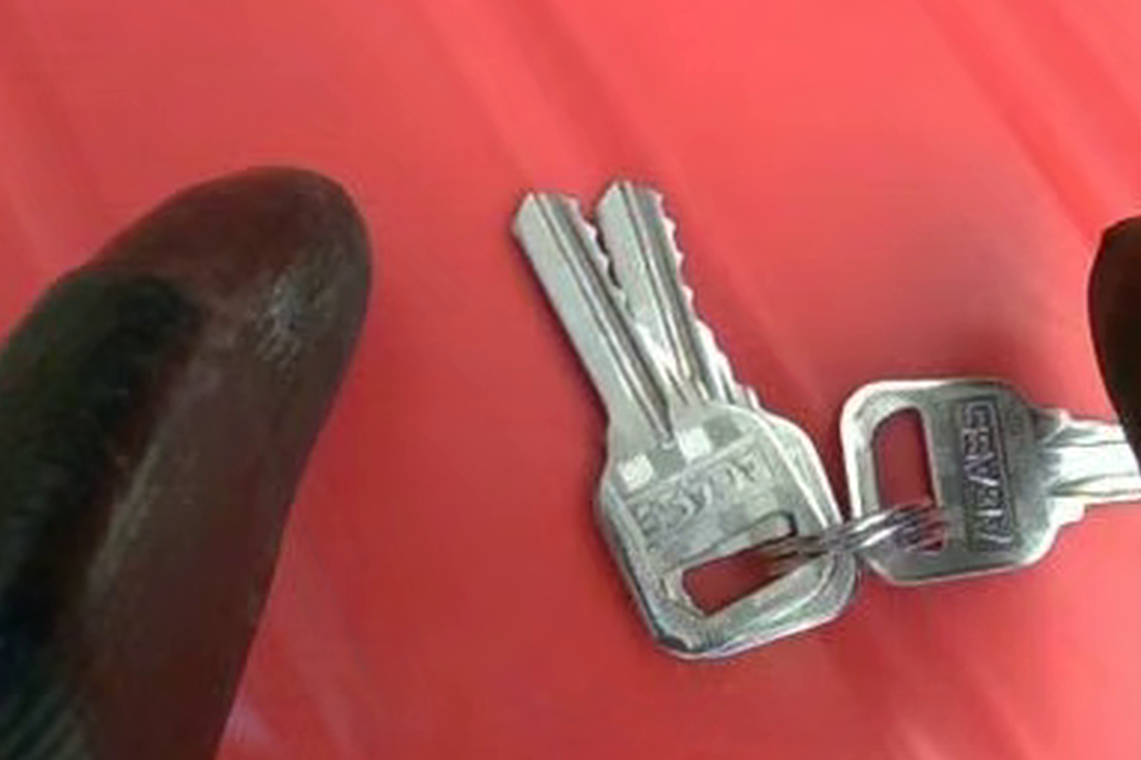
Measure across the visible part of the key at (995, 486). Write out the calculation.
Actual span ≈ 1.7 cm
Endpoints: (985, 378), (1004, 571)
Span in the image = √((1004 - 985)² + (571 - 378)²) = 194 px
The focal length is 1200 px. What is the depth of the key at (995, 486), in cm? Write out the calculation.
Depth = focal length × actual span / span in the image = 1200 × 1.7 / 194 = 10.5 cm
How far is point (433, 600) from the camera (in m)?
0.102
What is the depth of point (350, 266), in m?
0.091
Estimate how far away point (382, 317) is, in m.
0.110
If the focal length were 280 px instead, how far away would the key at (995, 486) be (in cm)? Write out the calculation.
Depth = focal length × actual span / span in the image = 280 × 1.7 / 194 = 2.5 cm
